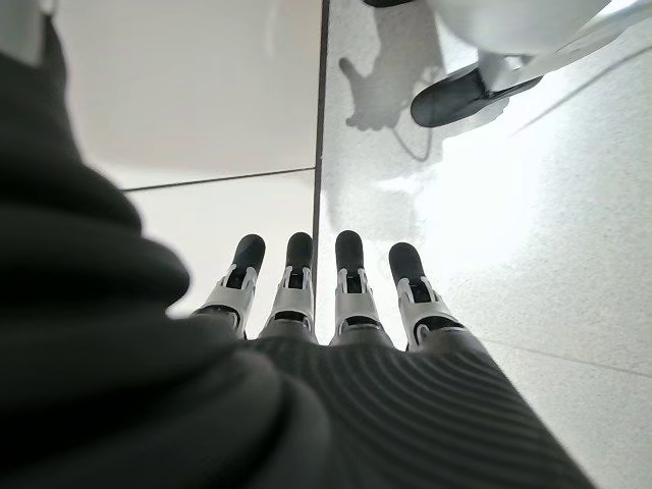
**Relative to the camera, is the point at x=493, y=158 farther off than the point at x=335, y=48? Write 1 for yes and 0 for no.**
0

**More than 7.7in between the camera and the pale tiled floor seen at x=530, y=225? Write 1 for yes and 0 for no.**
1

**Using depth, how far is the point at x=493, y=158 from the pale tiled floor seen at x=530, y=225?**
4.9in

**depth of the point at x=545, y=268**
19.4in

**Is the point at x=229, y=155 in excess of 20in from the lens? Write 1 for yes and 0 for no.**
0

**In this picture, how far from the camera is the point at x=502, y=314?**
21.1in

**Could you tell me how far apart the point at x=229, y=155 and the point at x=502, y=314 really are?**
21.0in

